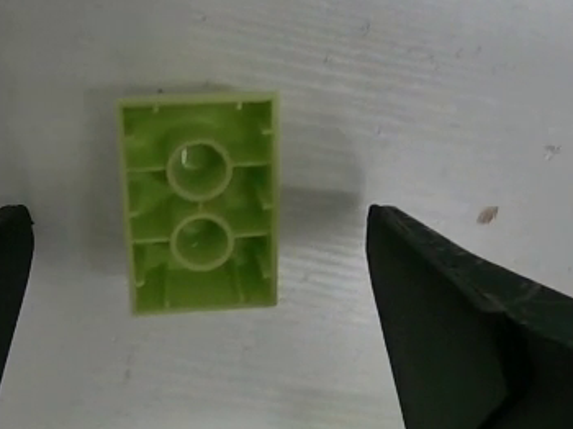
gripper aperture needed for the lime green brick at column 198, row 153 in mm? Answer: Probably around 31 mm.
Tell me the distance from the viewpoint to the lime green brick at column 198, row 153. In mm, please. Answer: Somewhere near 132 mm.
